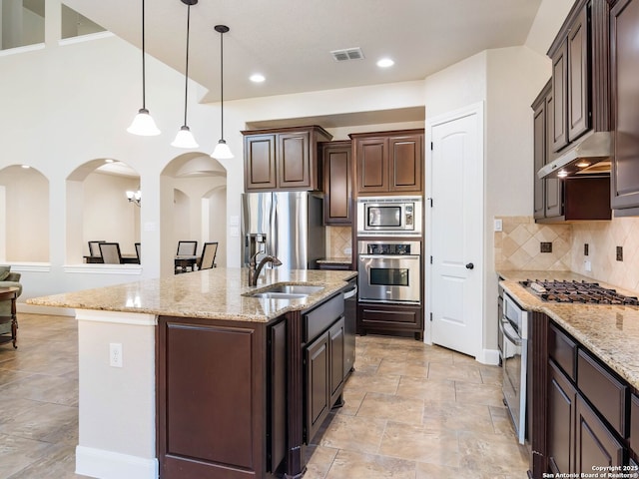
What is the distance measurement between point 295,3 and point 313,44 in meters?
0.67

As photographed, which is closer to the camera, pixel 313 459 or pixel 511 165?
pixel 313 459

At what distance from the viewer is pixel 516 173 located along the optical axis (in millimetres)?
3691

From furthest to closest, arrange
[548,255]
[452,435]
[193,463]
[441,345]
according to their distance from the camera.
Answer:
[441,345] → [548,255] → [452,435] → [193,463]

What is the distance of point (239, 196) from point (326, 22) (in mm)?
2553

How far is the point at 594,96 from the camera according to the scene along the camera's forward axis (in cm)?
180

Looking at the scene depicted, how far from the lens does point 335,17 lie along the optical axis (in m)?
3.17

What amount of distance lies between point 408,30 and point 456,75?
937 millimetres

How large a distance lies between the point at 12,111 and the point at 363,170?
581 cm

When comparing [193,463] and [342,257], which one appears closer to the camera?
[193,463]

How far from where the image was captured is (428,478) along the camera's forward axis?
200 centimetres

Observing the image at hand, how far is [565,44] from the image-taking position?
222 cm

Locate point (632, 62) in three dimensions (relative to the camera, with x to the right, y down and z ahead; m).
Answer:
(1.19, -0.67, 1.47)

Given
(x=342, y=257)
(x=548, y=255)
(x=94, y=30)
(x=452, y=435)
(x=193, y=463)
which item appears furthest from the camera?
(x=94, y=30)

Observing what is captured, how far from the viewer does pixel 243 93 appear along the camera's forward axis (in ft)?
16.2

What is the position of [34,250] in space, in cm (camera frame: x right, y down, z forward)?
(-616, 25, 840)

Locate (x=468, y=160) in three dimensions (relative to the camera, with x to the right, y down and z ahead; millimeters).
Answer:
(1498, -797, 3900)

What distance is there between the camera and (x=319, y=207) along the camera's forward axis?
202 inches

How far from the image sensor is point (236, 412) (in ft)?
5.87

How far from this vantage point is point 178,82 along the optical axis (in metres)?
5.45

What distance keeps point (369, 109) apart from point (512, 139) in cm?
170

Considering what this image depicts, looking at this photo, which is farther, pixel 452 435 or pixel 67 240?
pixel 67 240

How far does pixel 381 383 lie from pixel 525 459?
1277 mm
